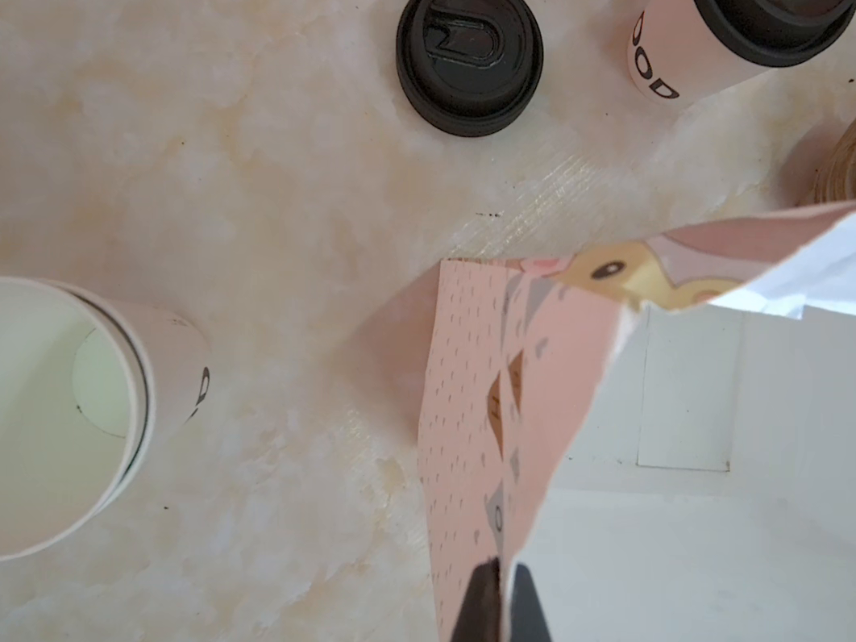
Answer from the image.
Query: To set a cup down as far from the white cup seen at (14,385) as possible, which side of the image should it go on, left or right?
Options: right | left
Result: right
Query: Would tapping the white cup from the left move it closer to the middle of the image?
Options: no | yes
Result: yes
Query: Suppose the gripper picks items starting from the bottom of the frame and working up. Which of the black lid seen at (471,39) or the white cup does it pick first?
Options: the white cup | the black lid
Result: the white cup
